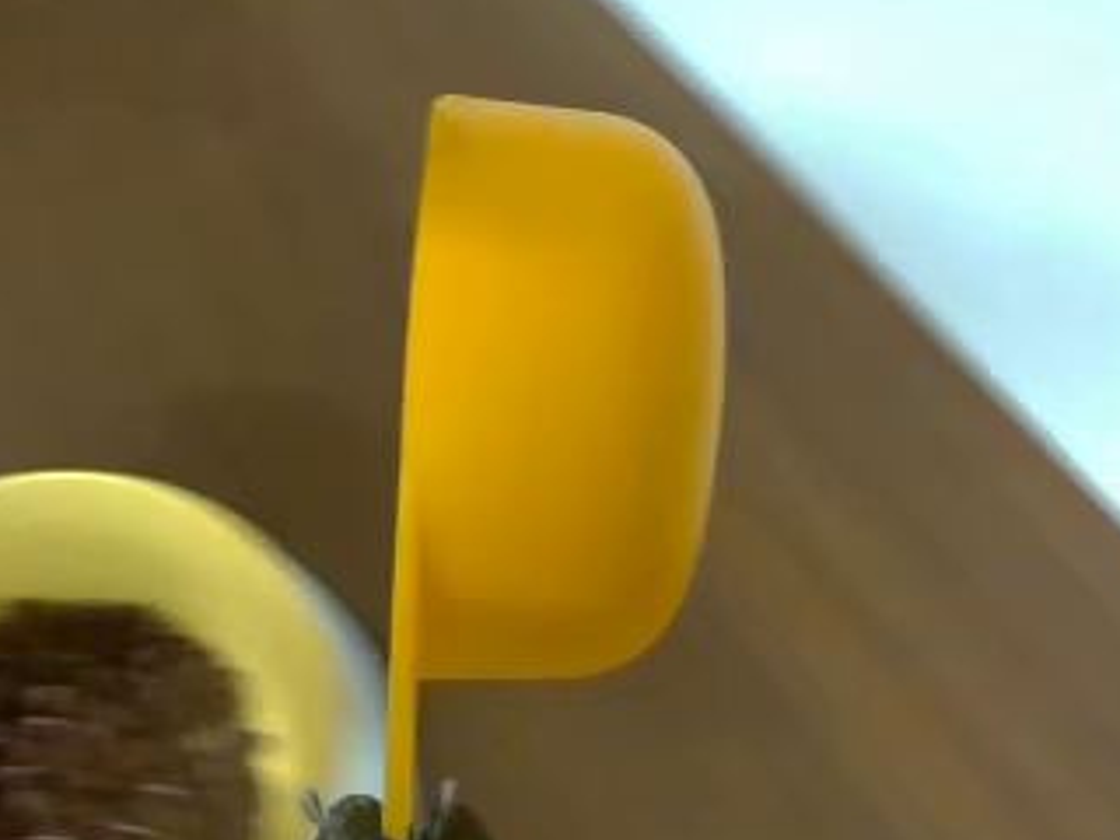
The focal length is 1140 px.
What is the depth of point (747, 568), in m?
0.36
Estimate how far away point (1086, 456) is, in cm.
39.9
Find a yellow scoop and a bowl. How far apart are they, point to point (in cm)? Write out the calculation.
Yellow scoop: pixel (544, 393), depth ≈ 10.0 cm
Bowl: pixel (29, 768), depth ≈ 25.4 cm
Offset across the image ≈ 12.5 cm
Depth offset = 25.4 - 10.0 = 15.4 cm
Distance = √(offset across the image² + depth offset²) = √(12.5² + 15.4²) = 19.8 cm
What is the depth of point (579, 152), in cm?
11.0
